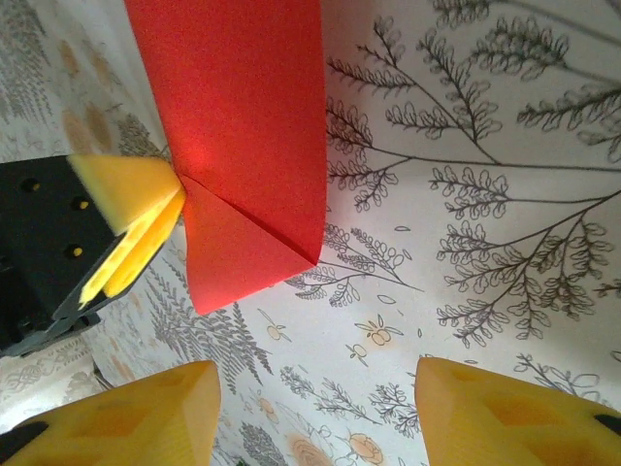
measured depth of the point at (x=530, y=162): 80 millimeters.
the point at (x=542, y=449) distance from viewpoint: 58 millimeters.
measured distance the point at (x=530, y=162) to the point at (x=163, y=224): 150 millimeters.
